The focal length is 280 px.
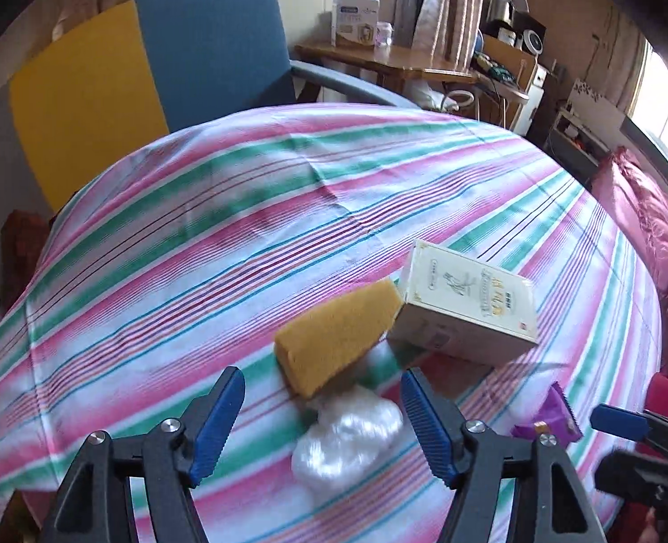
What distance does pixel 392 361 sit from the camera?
177 millimetres

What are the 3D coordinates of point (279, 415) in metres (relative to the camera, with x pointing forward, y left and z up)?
(0.150, 0.033, -0.088)

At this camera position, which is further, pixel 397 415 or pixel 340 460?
pixel 397 415

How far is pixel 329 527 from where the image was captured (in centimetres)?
10.9

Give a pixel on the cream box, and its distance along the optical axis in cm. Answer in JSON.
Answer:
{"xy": [466, 311], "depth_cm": 14.7}

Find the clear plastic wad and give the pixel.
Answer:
(348, 440)

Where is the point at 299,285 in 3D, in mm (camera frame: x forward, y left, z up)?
(204, 26, -10)

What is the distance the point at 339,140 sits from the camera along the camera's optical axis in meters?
0.29

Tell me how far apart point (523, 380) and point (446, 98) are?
38.79 inches

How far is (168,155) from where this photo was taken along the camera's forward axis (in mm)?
219

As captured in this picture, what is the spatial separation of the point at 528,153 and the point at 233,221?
21.57 inches

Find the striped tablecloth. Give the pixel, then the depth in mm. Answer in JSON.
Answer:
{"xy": [194, 261], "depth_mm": 207}

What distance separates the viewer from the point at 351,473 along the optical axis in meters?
0.11

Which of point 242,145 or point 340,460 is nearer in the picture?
point 340,460

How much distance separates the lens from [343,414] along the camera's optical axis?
0.12m

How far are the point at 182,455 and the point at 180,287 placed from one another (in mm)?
164

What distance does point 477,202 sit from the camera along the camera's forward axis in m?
0.28

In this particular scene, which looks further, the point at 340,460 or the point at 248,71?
the point at 248,71

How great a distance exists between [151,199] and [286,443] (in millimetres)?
228

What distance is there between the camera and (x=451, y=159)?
330 mm
